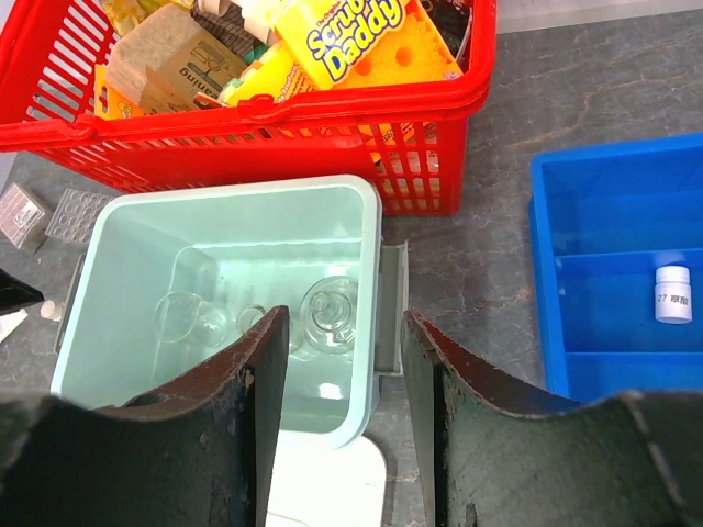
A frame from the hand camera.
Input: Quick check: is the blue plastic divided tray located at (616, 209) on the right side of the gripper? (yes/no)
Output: Yes
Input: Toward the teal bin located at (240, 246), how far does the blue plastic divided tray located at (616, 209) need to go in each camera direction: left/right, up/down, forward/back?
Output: 388 mm to the left; 34 mm down; 76 mm forward
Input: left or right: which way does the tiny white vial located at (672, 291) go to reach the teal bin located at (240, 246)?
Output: Left
